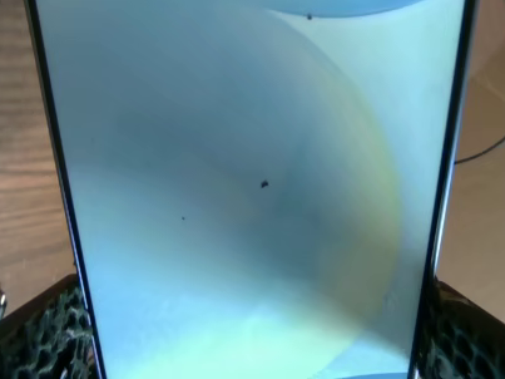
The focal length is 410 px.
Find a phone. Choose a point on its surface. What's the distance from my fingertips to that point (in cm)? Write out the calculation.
Where the fingertips would meet: at (259, 298), depth ~ 9.5 cm
Phone: at (252, 48), depth ~ 7.0 cm
Ahead = object depth - fingertip depth = 7.0 - 9.5 = -2.5 cm
Right of the fingertips ~ -0.1 cm
Down from the fingertips ~ -5.2 cm
Total distance = sqrt(ahead**2 + right**2 + down**2) = sqrt((-2.5)**2 + (-0.1)**2 + (-5.2)**2) = 5.8 cm
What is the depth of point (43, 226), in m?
0.228
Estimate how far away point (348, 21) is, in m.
0.068
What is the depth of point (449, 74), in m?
0.071
